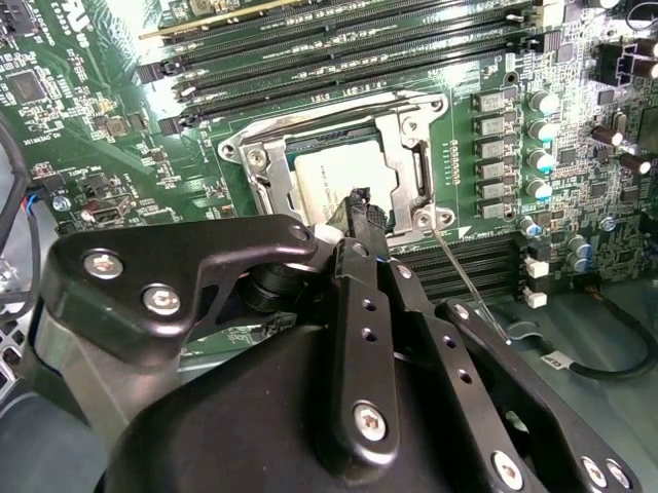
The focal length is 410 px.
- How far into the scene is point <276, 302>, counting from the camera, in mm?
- 112 millimeters
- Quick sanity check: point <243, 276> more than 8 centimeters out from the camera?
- yes
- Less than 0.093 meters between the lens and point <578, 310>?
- no
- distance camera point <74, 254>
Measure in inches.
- 2.8 inches
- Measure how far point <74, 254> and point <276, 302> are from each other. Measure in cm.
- 5.3 centimeters
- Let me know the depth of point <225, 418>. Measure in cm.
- 6.2 centimeters
